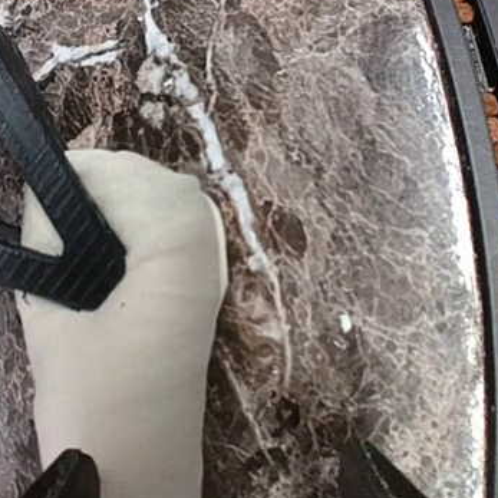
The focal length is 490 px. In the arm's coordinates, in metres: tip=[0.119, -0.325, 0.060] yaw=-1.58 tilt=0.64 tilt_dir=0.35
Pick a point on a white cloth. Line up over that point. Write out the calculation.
White cloth: at (119, 369)
Going straight down, the gripper lands at: (262, 415)
Error right in the picture ≈ -0.026 m
Error up in the picture ≈ 0.020 m
Picture right, in the arm's axes = (cos(yaw), sin(yaw)) = (cos(-1.58), sin(-1.58)) = (-0.009, -1.000)
Picture up, in the arm's axes = (-sin(yaw), cos(yaw)) = (1.000, -0.009)
Move = error right × picture right + error up × picture up = -0.026 × (-0.009, -1.000) + 0.020 × (1.000, -0.009) = (0.020, 0.026) m
Target = tip + move = (0.119, -0.325) + (0.020, 0.026) = (0.139, -0.299) m
Distance to move = √(0.020² + 0.026²) = 0.033 m
Already lined up (within 0.02 m)? 0.033 ≥ 0.02, so no
